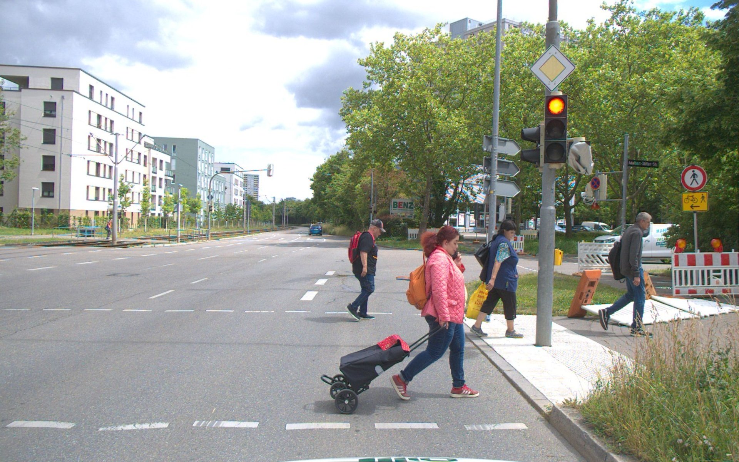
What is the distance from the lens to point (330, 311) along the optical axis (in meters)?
11.2

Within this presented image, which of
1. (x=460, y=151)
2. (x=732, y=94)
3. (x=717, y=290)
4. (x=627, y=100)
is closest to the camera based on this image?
(x=717, y=290)

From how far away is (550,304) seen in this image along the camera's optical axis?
38.2 ft

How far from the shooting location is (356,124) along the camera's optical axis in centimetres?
4092

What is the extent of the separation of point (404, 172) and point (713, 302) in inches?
1665

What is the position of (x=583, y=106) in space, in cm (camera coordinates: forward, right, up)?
(3410, 1142, 630)

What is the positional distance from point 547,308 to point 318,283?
651 centimetres

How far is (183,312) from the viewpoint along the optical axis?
421 inches

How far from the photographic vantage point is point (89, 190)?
75.1 metres

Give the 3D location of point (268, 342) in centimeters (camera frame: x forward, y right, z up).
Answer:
(815, -140, -144)

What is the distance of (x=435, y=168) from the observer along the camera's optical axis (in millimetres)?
46676

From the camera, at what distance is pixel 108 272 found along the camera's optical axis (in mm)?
18678

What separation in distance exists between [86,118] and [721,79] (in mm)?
72007

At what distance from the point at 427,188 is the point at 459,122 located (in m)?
8.12

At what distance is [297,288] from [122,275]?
6168 mm

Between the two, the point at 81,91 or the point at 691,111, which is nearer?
the point at 691,111

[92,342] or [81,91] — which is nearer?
[92,342]

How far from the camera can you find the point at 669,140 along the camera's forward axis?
56.0 ft

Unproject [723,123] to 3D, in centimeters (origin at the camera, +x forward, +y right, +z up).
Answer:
(1543, 863, 247)

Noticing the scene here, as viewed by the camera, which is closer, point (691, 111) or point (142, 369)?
point (142, 369)

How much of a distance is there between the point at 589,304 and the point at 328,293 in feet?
18.3

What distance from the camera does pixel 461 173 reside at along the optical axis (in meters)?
43.8

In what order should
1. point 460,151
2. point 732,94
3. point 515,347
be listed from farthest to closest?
point 460,151
point 732,94
point 515,347
